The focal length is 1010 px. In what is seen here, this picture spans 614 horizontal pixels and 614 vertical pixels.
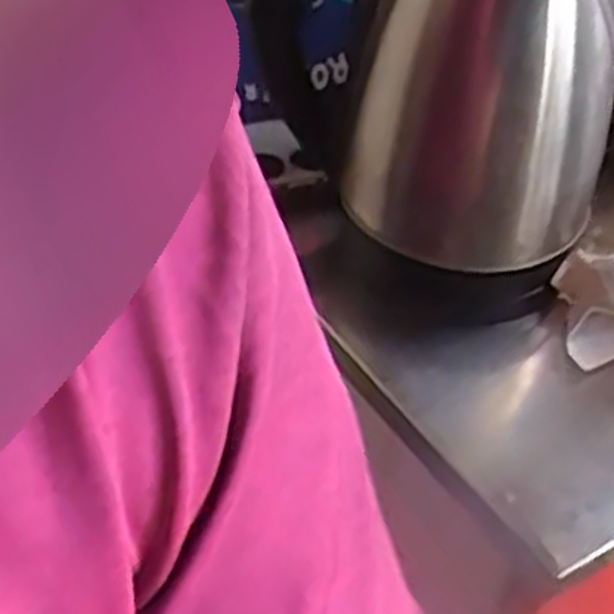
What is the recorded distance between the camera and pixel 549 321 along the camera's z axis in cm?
66.0

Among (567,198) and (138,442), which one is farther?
(567,198)

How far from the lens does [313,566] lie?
0.894 ft

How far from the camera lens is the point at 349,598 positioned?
0.281 m

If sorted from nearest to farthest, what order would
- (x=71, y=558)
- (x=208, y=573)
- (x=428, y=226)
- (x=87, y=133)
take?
(x=87, y=133) < (x=71, y=558) < (x=208, y=573) < (x=428, y=226)

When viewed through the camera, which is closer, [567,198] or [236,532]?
[236,532]

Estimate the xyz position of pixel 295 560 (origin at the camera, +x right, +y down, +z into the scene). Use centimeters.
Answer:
(-0.3, 6.8, 26.8)

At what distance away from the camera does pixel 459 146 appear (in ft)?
1.897

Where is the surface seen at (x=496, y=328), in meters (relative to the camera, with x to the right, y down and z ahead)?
(0.118, 0.014, 0.628)

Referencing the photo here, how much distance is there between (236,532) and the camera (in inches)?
10.07

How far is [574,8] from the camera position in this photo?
545 millimetres

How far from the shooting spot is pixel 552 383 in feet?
2.000

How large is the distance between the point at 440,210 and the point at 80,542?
0.411 m

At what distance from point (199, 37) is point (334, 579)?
20.4 centimetres

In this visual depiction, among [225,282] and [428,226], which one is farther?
[428,226]

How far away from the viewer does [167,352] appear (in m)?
0.225

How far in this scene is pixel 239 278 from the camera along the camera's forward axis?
235mm

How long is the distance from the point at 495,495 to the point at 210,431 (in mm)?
325

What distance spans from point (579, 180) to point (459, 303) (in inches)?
4.07

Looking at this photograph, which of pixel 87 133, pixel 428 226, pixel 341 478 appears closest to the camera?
pixel 87 133

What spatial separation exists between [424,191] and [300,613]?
14.58 inches

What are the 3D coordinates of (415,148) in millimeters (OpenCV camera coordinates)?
(64, -93, 600)
